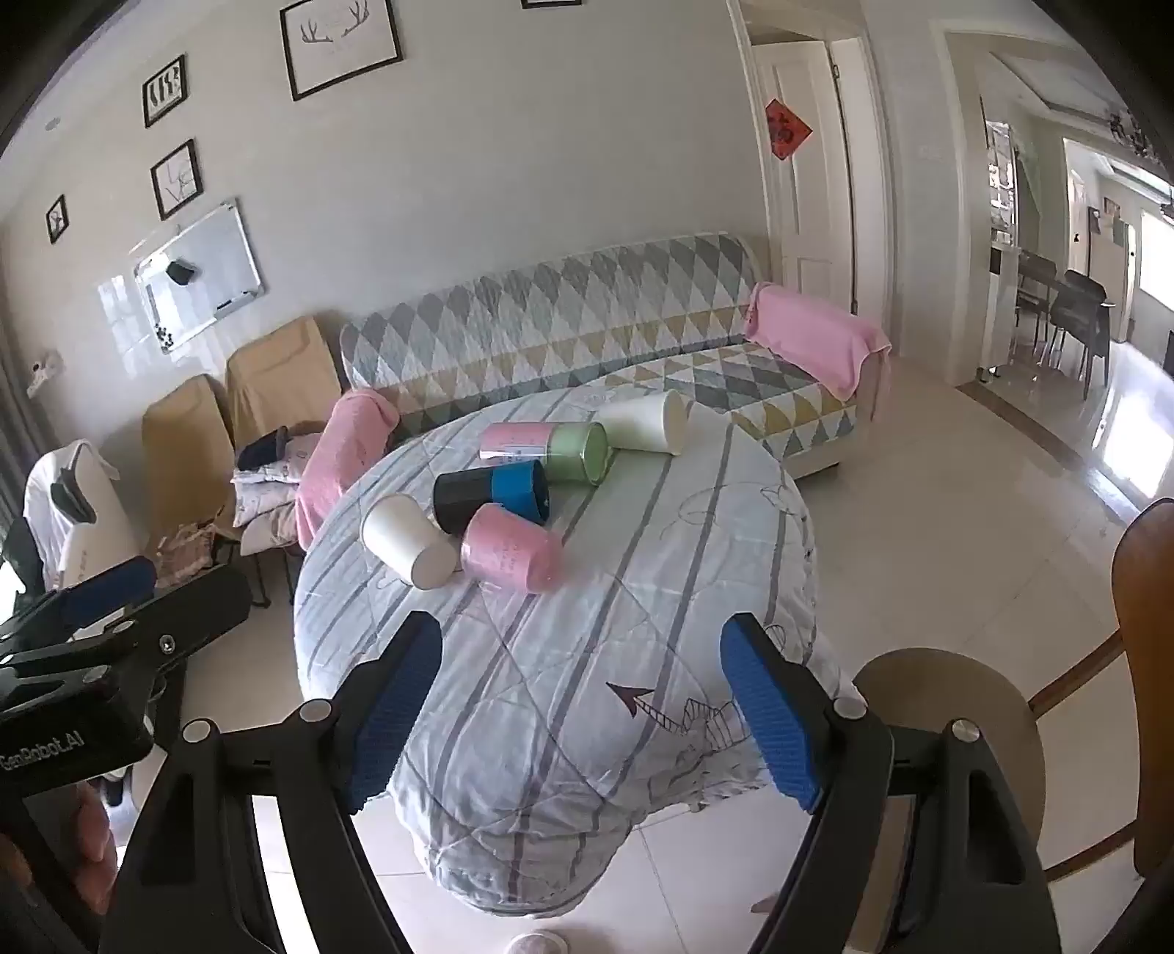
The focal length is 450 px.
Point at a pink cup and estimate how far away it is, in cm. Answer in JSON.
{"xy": [507, 551], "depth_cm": 35.9}
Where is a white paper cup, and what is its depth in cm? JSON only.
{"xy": [397, 531], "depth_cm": 39.7}
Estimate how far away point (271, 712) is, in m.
1.092
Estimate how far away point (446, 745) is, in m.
0.282
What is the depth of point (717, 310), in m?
1.538
